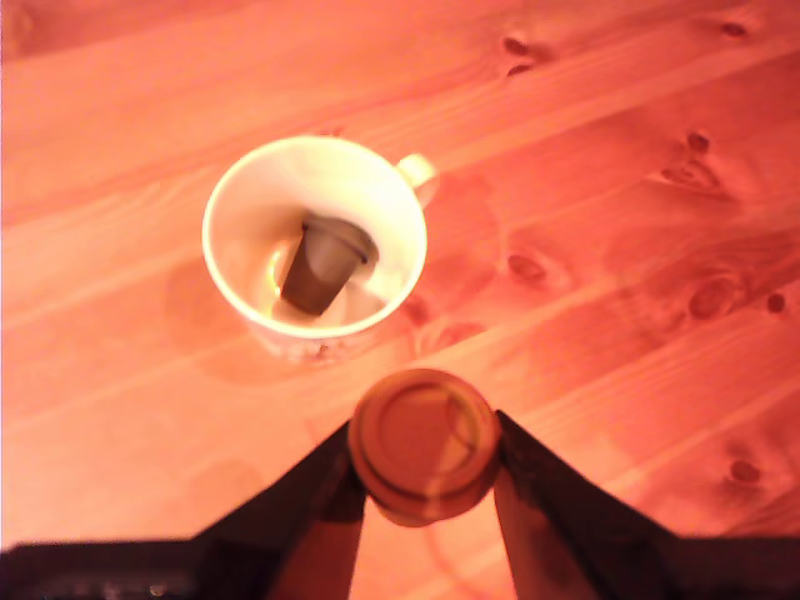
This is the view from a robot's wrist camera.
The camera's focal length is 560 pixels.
What's the grasp width for the capsule? No need to be exact.

1 inch

Could you estimate how far the capsule is from the camera? No need to be exact.

4 inches

Distance between the capsule at pixel (426, 441) and the mug at pixel (241, 188) please
No need to be exact.

6 inches

How far is the mug from me, looking through this camera? No need to be exact.

9 inches

